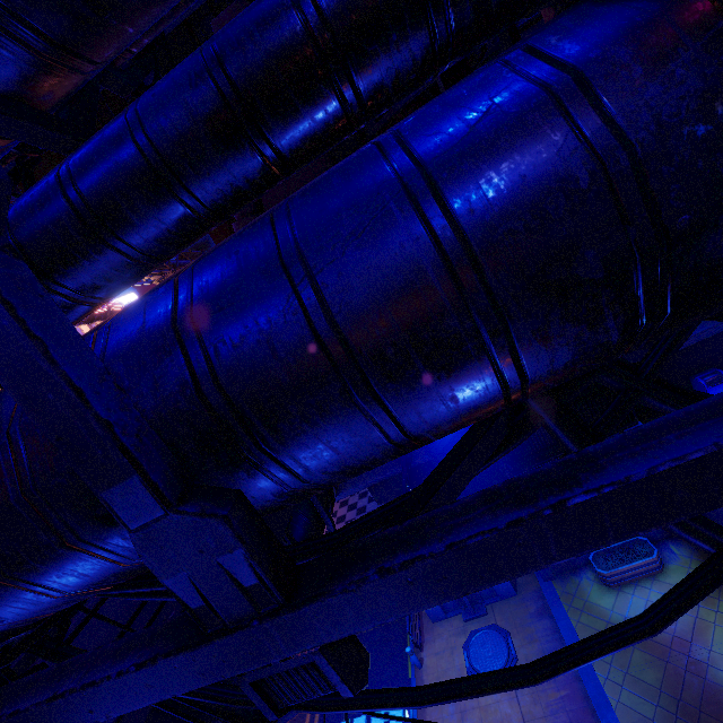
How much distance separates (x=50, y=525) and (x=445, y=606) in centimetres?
1860

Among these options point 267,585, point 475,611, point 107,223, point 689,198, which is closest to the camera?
point 689,198

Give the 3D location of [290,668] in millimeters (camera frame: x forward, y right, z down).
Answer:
(1313, -257, 1114)

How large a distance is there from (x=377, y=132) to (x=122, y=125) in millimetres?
14057

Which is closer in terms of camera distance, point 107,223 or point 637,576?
point 107,223

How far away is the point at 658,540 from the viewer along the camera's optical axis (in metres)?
14.4

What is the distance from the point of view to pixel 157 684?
1398mm

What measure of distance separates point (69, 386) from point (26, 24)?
181 centimetres

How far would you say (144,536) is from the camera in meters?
1.18

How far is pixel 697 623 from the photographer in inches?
459

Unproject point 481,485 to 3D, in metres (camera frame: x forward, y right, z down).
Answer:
(16.25, 5.41, 5.56)

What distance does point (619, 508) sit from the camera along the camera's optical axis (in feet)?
3.34

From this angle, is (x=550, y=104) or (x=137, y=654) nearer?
(x=550, y=104)

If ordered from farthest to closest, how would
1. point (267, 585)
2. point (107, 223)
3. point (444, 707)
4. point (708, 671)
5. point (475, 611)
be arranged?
point (475, 611) > point (444, 707) > point (708, 671) > point (107, 223) > point (267, 585)

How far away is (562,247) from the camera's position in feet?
3.57

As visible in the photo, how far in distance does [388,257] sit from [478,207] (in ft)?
1.02

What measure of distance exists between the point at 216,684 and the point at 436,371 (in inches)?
135

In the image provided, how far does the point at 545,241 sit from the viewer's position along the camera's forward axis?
109cm

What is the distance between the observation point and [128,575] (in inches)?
78.0

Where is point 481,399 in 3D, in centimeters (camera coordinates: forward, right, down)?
(137, 46, 14)

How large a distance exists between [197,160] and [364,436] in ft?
5.24

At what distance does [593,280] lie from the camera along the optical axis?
3.64 feet

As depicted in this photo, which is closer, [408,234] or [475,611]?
[408,234]
